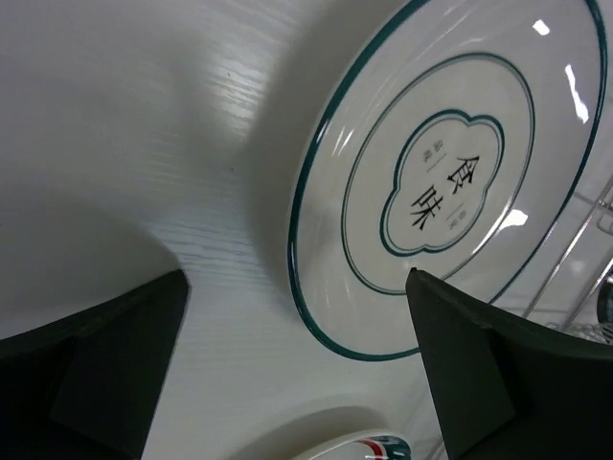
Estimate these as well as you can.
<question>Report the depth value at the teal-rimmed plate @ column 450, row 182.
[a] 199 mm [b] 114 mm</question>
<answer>a</answer>
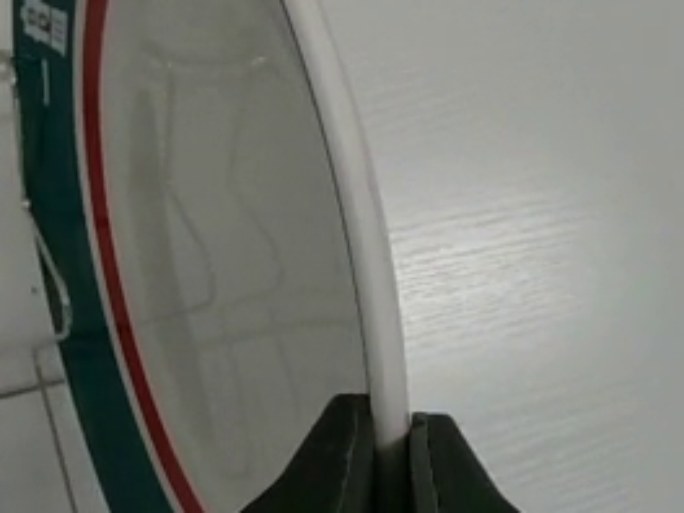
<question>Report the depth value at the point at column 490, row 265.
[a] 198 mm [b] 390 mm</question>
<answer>b</answer>
